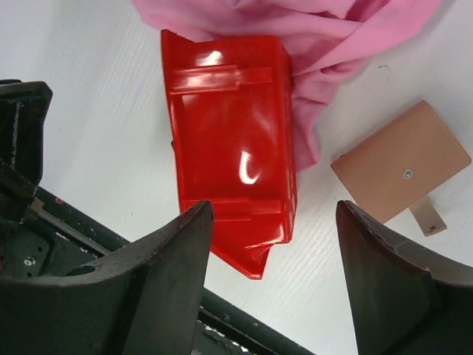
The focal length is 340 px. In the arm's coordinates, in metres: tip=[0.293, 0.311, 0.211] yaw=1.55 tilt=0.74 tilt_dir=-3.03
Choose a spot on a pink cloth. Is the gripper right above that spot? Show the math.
Pink cloth: pixel (339, 20)
Going straight down, the gripper lands at: (290, 173)
Offset right in the picture ≈ 0.035 m
Offset up in the picture ≈ 0.115 m
Picture right, in the arm's axes = (cos(yaw), sin(yaw)) = (cos(1.55), sin(1.55)) = (0.021, 1.000)
Picture up, in the arm's axes = (-sin(yaw), cos(yaw)) = (-1.000, 0.021)
Move = offset right × picture right + offset up × picture up = 0.035 × (0.021, 1.000) + 0.115 × (-1.000, 0.021) = (-0.114, 0.037) m
Target = tip + move = (0.293, 0.311) + (-0.114, 0.037) = (0.179, 0.348) m
Length of the move = √((-0.114)² + 0.037²) = 0.120 m
Lined up (within 0.02 m)? 0.120 ≥ 0.02, so no
